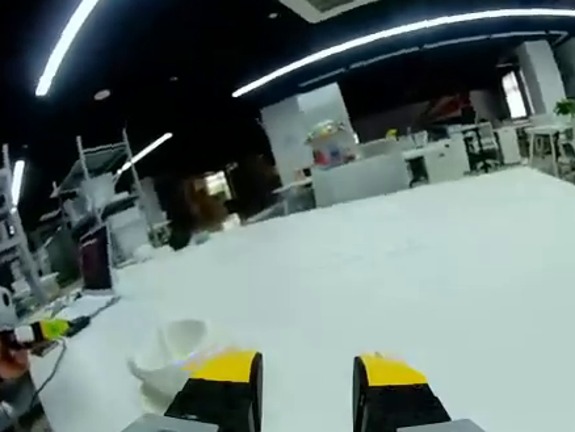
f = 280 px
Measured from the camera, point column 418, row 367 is 8.4 inches away.
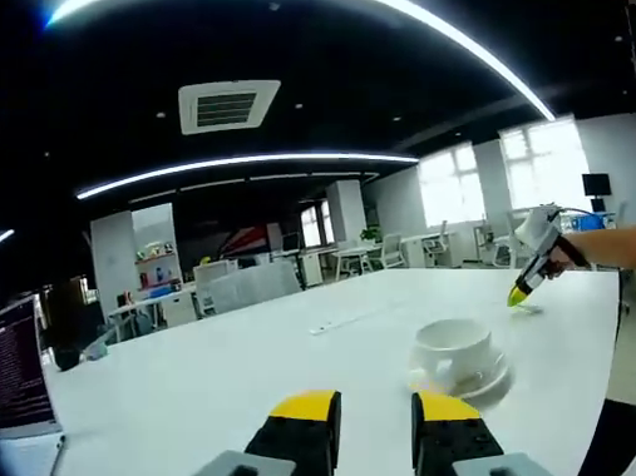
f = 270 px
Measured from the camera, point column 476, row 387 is 8.9 inches away.
